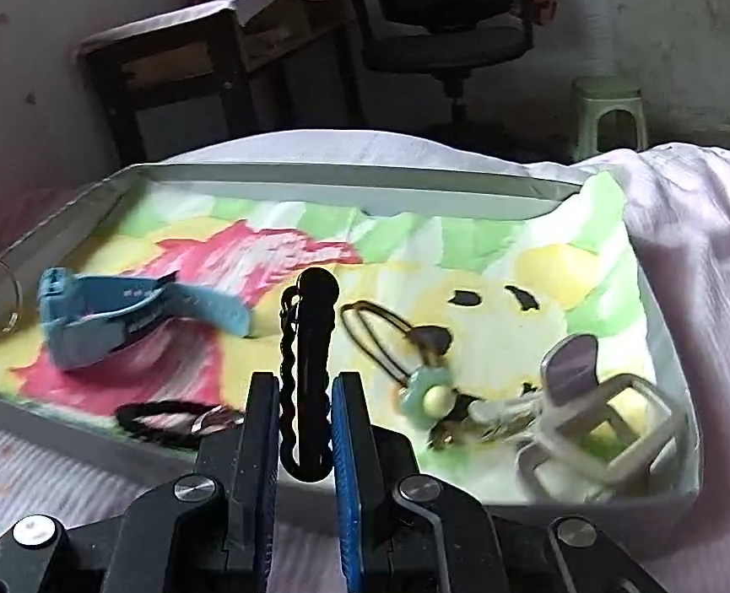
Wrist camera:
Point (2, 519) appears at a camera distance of 15.2 cm.
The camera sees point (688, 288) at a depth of 27.0 cm.
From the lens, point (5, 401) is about 16.7 cm away.
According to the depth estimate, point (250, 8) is 89.2 cm from the camera.
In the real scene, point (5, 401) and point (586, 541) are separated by 20.1 cm, point to point.
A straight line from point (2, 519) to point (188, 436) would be 9.1 cm long.
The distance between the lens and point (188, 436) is 15.8 cm.
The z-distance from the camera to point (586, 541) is 6.9 cm.
